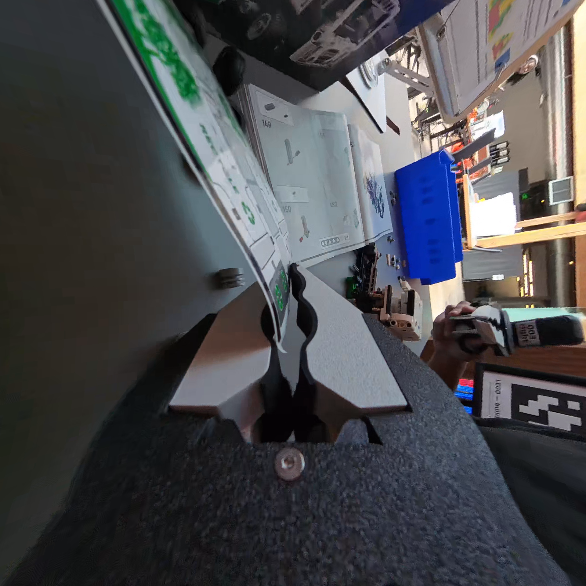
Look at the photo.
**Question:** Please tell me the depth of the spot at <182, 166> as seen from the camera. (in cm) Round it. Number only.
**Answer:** 17

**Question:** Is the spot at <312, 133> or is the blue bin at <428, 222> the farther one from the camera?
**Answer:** blue bin at <428, 222>

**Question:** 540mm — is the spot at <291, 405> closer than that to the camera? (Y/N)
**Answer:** Y

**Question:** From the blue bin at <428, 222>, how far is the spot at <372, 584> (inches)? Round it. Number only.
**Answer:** 25

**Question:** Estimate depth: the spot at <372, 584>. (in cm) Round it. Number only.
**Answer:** 4

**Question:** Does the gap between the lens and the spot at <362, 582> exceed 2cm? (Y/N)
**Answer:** Y

